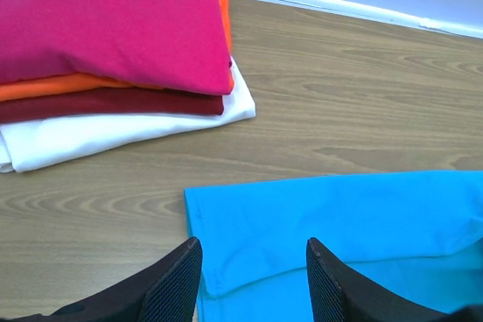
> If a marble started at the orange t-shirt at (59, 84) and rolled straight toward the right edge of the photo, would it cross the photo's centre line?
Yes.
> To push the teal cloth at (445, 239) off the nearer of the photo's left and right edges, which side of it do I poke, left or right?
Left.
